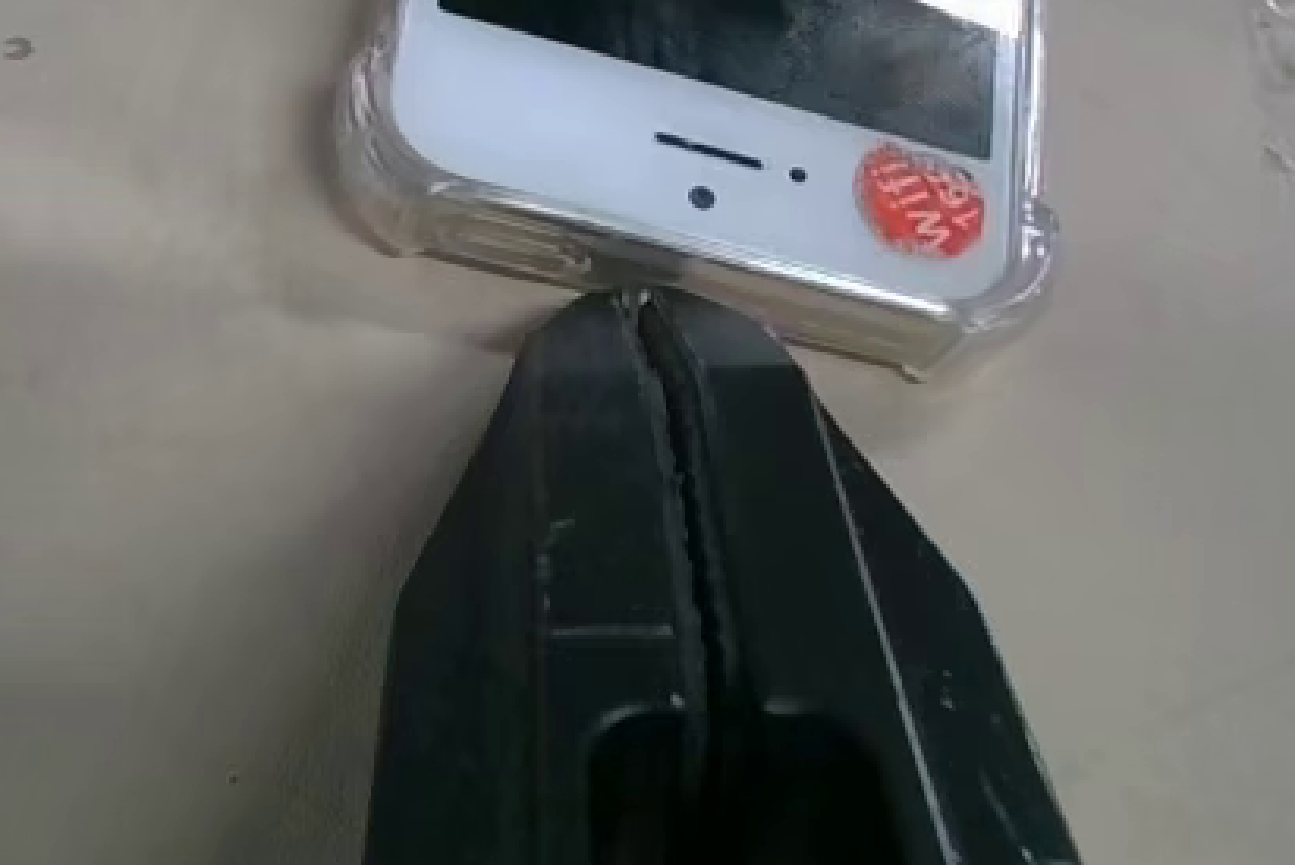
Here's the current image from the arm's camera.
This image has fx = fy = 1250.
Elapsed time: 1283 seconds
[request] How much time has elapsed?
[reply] 1283 seconds have elapsed.
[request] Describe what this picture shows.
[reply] A black gripper with its jaws nearly closed is up against the edge of a white phone in a clear case, lying on a plain greyish-beige surface.
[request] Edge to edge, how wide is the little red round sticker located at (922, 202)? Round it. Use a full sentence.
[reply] The physical width of the little red round sticker located at (922, 202) comes out to 1 centimetre.
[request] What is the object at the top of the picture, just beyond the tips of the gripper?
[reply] It is a white smartphone in a clear case.
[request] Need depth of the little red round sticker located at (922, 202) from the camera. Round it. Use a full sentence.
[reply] The camera depth at the little red round sticker located at (922, 202) is 10 centimetres.
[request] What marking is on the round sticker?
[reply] White lettering that includes "Wifi"
